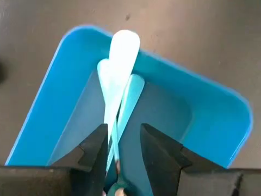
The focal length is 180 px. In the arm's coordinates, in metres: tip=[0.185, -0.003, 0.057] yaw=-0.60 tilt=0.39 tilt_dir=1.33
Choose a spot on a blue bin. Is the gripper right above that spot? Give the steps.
Blue bin: at (62, 87)
Going straight down, the gripper lands at: (127, 120)
Offset right in the picture ~ -0.051 m
Offset up in the picture ~ 0.030 m
Picture right, in the arm's axes = (cos(yaw), sin(yaw)) = (cos(-0.60), sin(-0.60)) = (0.825, -0.565)
Picture up, in the arm's axes = (-sin(yaw), cos(yaw)) = (0.565, 0.825)
Move = offset right * picture right + offset up * picture up = -0.051 * (0.825, -0.565) + 0.030 * (0.565, 0.825) = (-0.025, 0.054) m
New position = tip + move = (0.185, -0.003) + (-0.025, 0.054) = (0.160, 0.051) m
Distance to move = sqrt((-0.025)**2 + 0.054**2) = 0.060 m
Lined up (within 0.02 m)? 0.060 >= 0.02, so no
